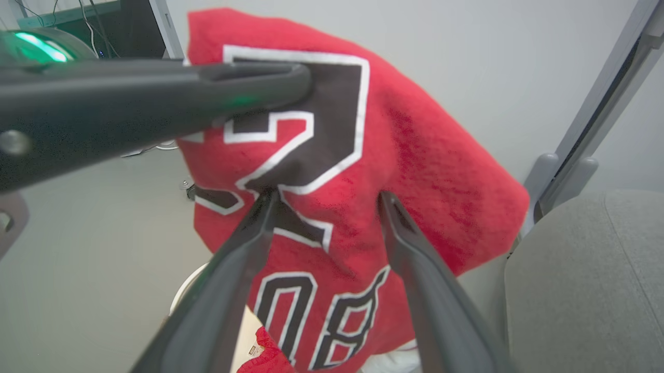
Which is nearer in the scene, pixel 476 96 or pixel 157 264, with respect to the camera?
pixel 476 96

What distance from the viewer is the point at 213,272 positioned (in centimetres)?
6.9

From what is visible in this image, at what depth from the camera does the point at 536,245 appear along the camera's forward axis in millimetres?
386

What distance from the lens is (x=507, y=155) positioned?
0.582m

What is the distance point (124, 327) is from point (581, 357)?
76.6 centimetres

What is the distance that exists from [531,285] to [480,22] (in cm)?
45.1

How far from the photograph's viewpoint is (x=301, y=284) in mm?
117

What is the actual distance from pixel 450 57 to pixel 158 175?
39.66 inches

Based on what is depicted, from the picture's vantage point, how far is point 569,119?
0.490 meters

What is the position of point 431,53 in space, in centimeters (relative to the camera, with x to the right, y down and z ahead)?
(20.6, -26.6, 50.1)

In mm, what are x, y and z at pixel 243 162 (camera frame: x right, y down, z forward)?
(-23, -6, 67)

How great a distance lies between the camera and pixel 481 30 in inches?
17.70

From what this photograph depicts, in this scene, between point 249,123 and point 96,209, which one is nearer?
point 249,123

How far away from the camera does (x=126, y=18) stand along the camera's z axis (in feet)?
3.848

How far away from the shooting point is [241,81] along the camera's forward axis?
0.059 m

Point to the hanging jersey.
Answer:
(425, 156)

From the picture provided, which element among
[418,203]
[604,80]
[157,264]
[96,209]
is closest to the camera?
[418,203]

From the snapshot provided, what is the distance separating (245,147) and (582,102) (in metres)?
0.666
